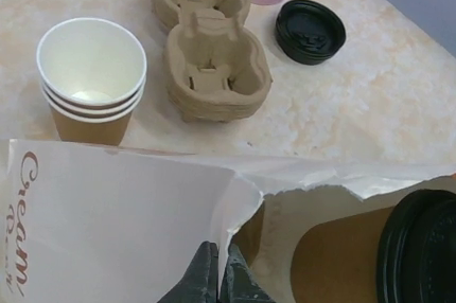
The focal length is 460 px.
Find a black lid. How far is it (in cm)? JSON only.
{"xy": [310, 33], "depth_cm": 60.4}
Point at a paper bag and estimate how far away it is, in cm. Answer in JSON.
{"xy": [117, 209], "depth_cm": 19.9}
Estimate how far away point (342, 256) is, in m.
0.24
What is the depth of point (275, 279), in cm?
29.3
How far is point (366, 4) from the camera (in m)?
0.69
